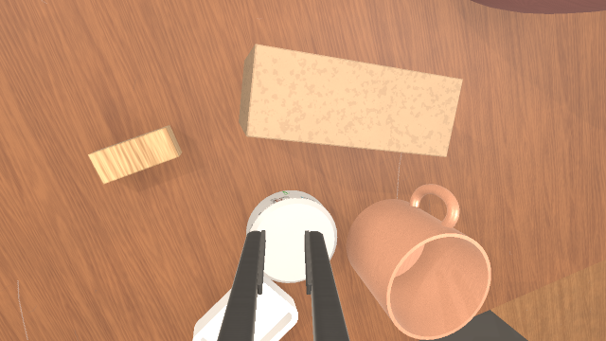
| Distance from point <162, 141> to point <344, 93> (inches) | 6.2 |
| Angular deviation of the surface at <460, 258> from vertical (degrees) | 0 |
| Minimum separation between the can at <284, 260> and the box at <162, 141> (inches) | 3.3 |
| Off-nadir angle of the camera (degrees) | 18 |
